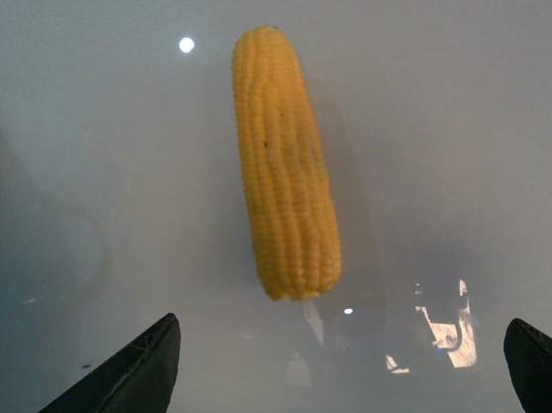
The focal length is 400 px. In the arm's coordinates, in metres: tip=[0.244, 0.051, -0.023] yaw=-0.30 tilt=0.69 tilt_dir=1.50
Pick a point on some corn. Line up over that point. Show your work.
Corn: pixel (286, 163)
Spot straight below the gripper: (364, 312)
Error right in the picture ≈ -0.037 m
Error up in the picture ≈ 0.076 m
Picture right, in the arm's axes = (cos(yaw), sin(yaw)) = (cos(-0.30), sin(-0.30)) = (0.955, -0.296)
Picture up, in the arm's axes = (-sin(yaw), cos(yaw)) = (0.296, 0.955)
Move = error right * picture right + error up * picture up = -0.037 * (0.955, -0.296) + 0.076 * (0.296, 0.955) = (-0.013, 0.084) m
New position = tip + move = (0.244, 0.051) + (-0.013, 0.084) = (0.231, 0.135) m
Length of the move = sqrt((-0.013)^2 + 0.084^2) = 0.085 m
Lined up to begin with (within 0.02 m)? 0.085 >= 0.02, so no
